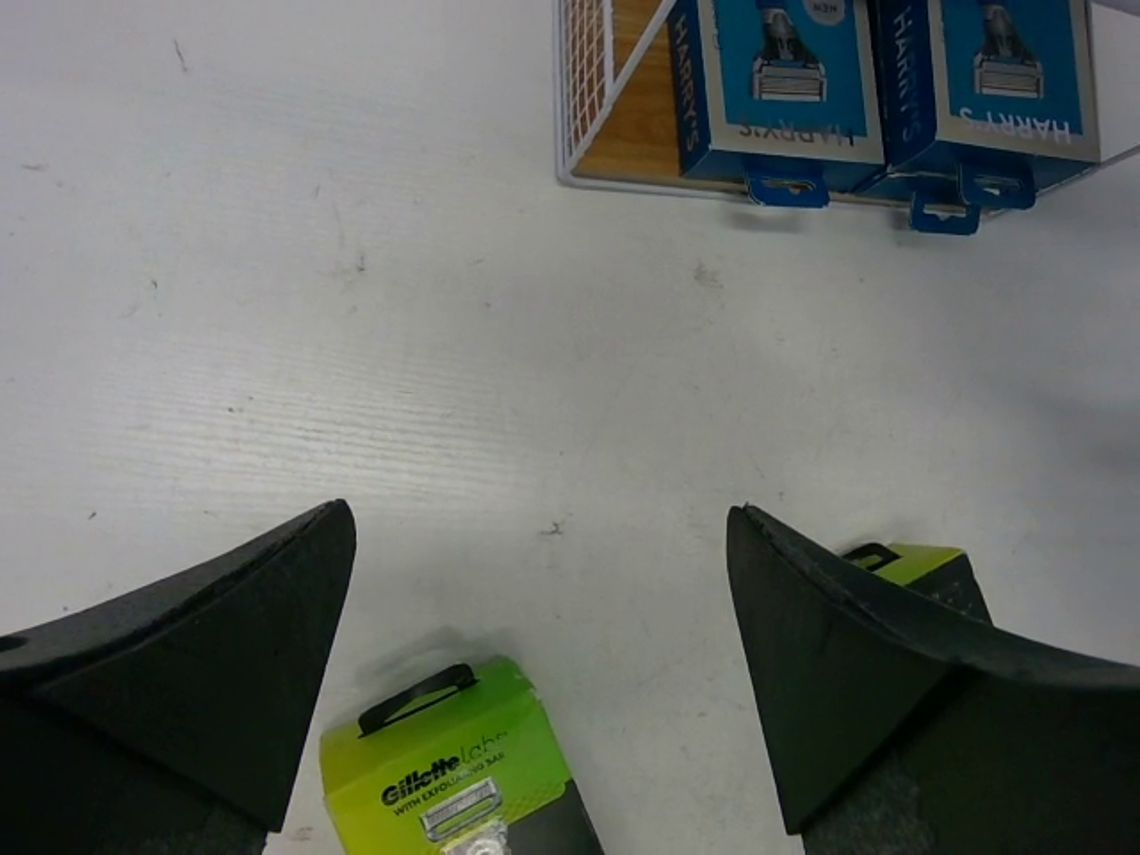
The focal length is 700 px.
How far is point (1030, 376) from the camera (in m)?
0.465
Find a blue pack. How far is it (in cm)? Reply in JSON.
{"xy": [773, 75], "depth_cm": 37.4}
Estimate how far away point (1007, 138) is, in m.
0.369
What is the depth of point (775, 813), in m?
0.391
